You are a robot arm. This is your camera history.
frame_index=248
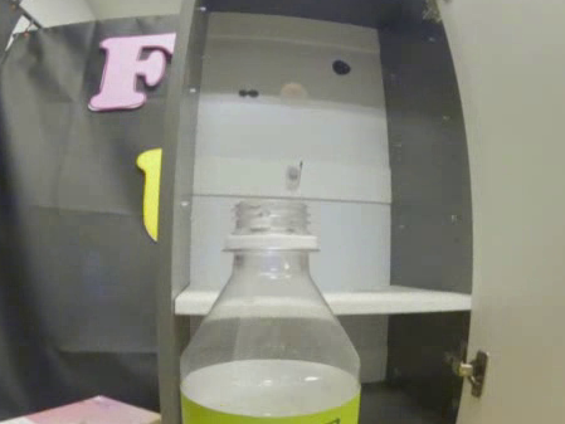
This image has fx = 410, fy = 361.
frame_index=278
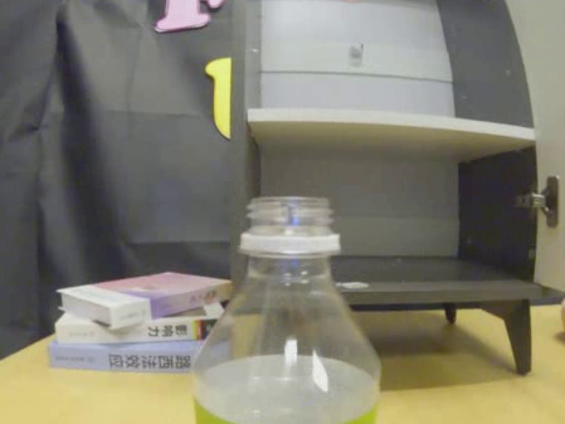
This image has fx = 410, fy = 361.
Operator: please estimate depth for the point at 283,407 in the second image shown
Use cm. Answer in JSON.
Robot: {"estimate_cm": 10.2}
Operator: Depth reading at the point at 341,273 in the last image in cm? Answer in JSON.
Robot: {"estimate_cm": 50.1}
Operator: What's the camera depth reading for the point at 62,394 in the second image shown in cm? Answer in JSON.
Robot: {"estimate_cm": 38.3}
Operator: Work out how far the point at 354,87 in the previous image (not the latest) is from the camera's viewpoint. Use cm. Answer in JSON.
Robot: {"estimate_cm": 78.6}
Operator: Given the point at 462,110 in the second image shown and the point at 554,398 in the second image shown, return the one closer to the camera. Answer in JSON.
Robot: {"estimate": "point at 554,398 in the second image shown"}
